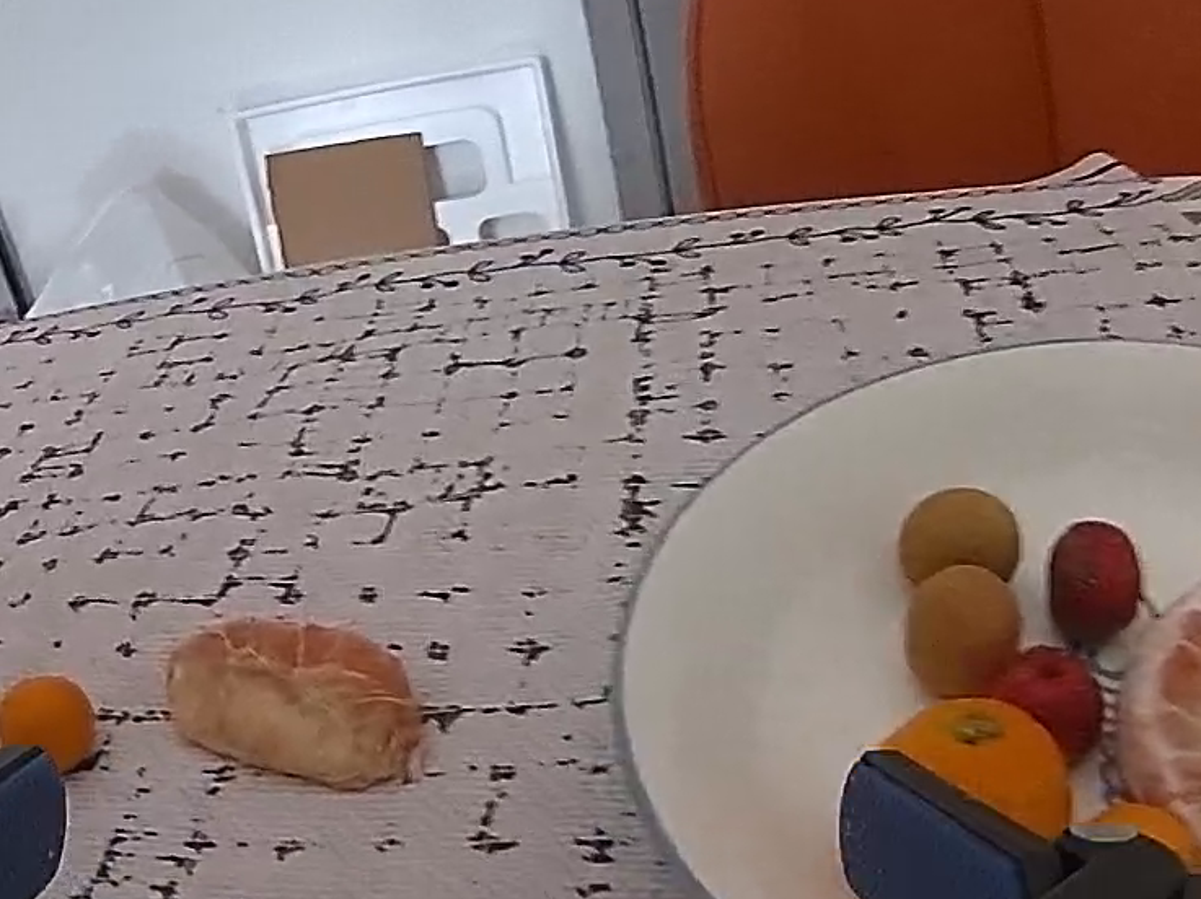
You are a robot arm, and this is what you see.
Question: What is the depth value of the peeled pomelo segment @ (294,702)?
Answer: 26.9 cm

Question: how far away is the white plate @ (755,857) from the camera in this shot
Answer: 18.9 cm

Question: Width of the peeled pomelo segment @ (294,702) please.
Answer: 3.6 cm

